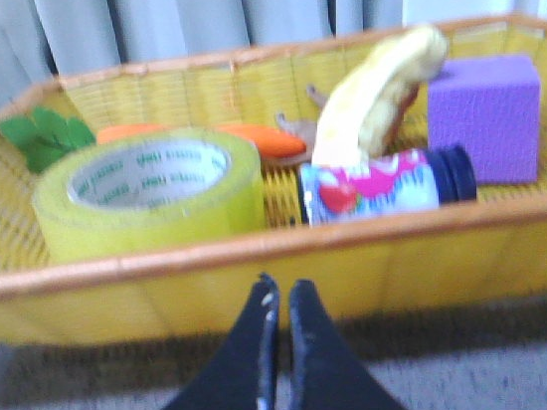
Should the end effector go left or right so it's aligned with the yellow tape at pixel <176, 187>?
left
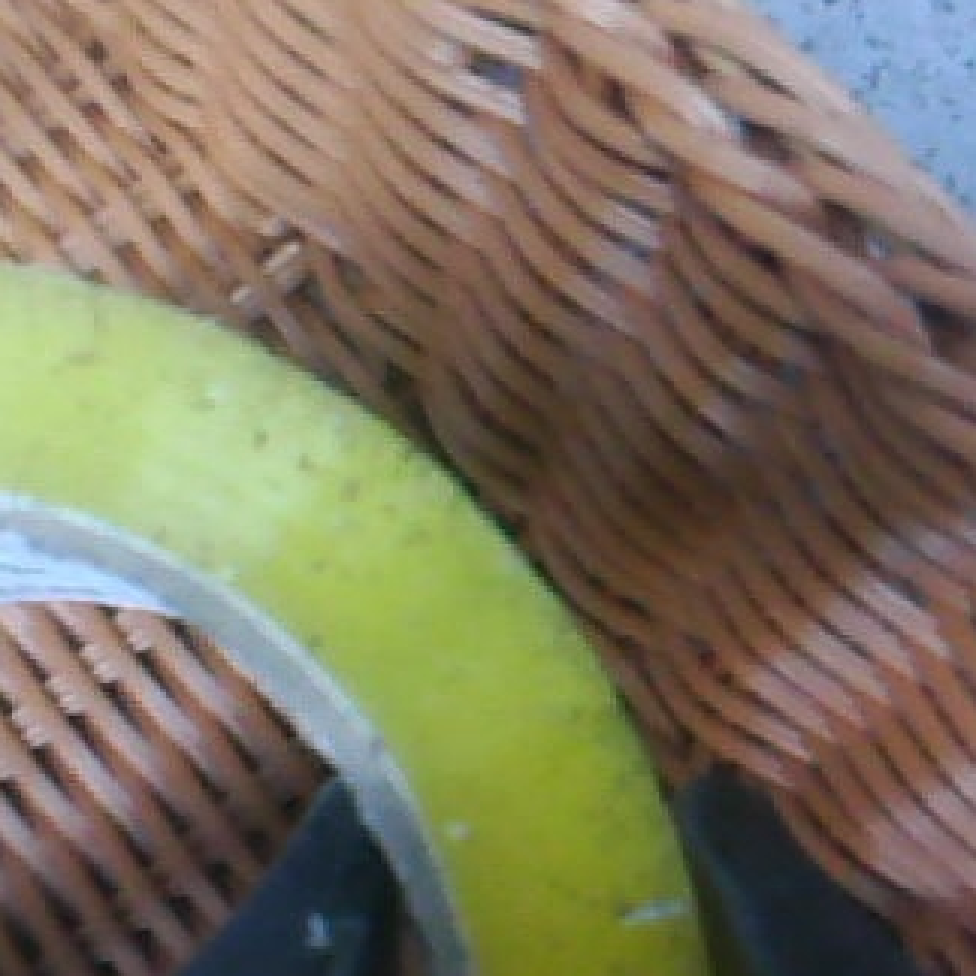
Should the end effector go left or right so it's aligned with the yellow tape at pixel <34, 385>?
left
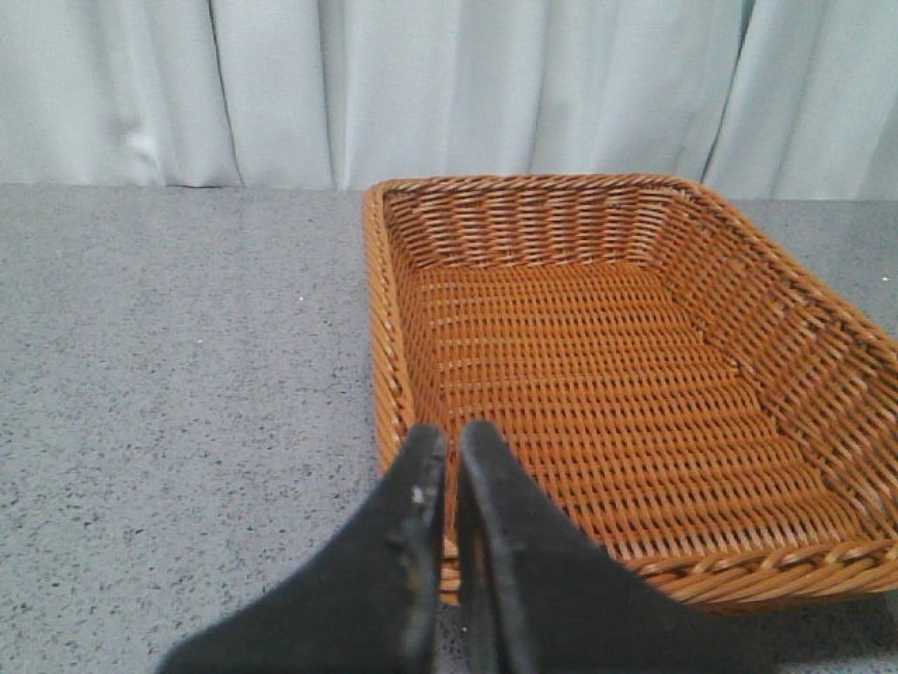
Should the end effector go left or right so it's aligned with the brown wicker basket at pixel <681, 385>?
right
